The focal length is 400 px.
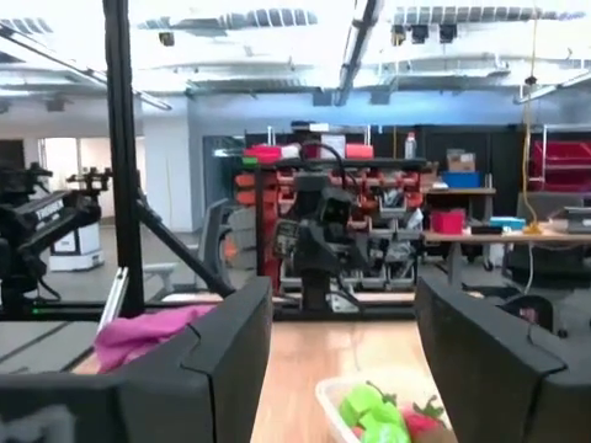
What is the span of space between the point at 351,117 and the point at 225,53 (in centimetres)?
174.2

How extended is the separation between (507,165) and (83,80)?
514.3 centimetres

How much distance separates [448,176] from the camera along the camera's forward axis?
13.523 ft

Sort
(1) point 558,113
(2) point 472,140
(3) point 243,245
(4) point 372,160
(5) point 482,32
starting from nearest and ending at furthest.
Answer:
1. (4) point 372,160
2. (3) point 243,245
3. (5) point 482,32
4. (2) point 472,140
5. (1) point 558,113

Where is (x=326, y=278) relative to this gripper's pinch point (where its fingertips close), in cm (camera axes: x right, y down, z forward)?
(4.9, 9.2, 66.7)

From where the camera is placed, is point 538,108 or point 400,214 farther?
point 538,108

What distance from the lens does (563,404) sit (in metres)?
0.052

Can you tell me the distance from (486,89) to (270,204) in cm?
372.0

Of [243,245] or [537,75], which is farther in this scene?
[537,75]

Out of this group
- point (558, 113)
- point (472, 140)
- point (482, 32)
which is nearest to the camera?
point (482, 32)

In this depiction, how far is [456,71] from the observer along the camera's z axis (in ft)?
15.011

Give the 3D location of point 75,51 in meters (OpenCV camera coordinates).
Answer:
(-2.414, -1.874, 4.415)

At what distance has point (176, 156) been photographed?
537.6 centimetres

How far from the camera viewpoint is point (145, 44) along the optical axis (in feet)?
14.344

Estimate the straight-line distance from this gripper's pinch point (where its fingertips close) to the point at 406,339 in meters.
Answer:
0.620

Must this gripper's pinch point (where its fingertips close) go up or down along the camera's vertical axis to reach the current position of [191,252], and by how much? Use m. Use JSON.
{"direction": "down", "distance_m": 0.041}

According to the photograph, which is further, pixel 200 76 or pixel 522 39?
pixel 200 76

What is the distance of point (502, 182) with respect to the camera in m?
4.383

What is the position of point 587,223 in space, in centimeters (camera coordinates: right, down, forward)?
(173.9, 1.1, 231.5)

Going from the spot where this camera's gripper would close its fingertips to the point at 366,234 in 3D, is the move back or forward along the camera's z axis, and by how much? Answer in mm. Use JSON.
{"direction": "forward", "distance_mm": 504}

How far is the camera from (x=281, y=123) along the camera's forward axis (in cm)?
533.9

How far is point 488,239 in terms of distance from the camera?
2.300 meters

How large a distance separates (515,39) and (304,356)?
178.83 inches

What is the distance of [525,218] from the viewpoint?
264.7 centimetres

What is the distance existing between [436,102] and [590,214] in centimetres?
311.2

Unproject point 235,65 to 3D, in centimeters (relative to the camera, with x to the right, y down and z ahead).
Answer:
(-71.6, -187.4, 482.2)

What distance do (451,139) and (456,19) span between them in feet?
4.362
